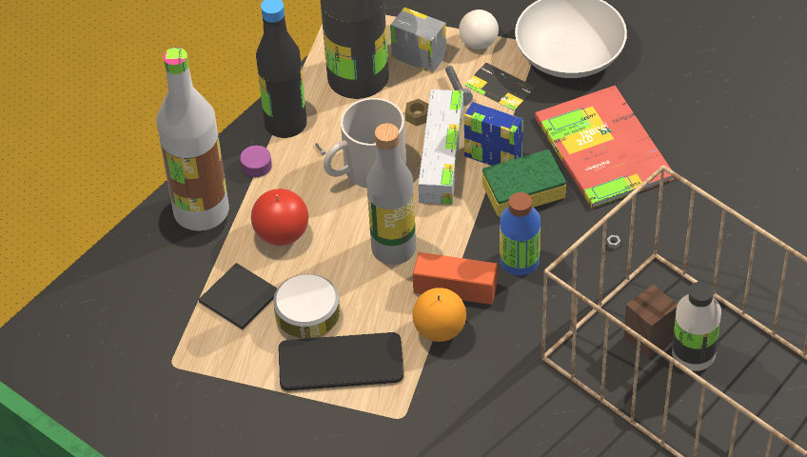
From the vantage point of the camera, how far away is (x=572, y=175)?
291.9 cm

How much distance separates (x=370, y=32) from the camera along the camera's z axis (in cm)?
293.4

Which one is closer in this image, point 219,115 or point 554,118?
point 554,118

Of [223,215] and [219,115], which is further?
[219,115]

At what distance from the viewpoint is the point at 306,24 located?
161.55 inches

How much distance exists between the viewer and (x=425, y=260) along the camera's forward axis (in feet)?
9.14

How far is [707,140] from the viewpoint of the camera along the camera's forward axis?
9.699ft

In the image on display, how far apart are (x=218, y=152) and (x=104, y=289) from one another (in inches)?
9.37

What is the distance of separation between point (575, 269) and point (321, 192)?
1.426 ft

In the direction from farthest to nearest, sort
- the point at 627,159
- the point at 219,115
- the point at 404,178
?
the point at 219,115 > the point at 627,159 > the point at 404,178

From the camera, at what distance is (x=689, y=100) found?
300.4 cm

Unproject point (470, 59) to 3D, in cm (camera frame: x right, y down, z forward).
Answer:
(9.6, -24.3, 306.8)

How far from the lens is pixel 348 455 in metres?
2.65

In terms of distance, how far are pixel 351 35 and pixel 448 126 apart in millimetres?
182

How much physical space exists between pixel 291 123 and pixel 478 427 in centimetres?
55.1

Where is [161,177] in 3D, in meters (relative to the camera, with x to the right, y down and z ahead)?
(-0.439, -0.092, 3.871)

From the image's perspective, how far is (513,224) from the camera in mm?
2750
